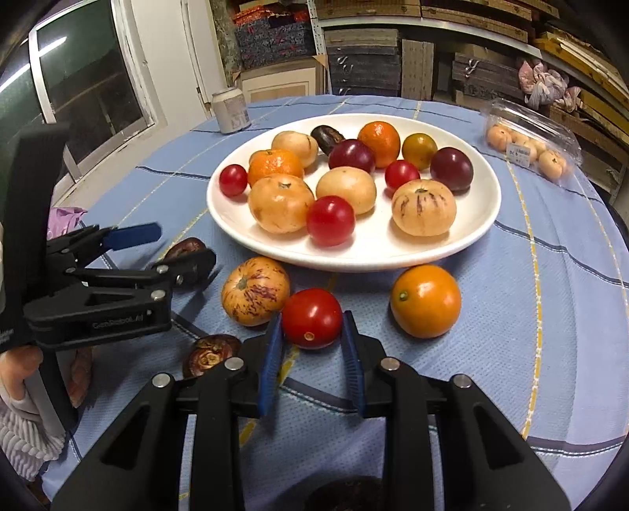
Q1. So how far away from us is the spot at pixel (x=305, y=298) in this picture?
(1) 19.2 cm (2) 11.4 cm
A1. (2) 11.4 cm

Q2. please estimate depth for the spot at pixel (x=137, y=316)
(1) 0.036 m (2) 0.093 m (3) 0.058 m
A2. (2) 0.093 m

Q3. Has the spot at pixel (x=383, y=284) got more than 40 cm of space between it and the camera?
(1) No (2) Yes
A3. (1) No

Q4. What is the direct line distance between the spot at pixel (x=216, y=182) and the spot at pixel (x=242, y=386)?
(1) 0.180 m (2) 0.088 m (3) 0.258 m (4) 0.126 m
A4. (1) 0.180 m

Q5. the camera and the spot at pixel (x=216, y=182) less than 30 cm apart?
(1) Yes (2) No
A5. (1) Yes

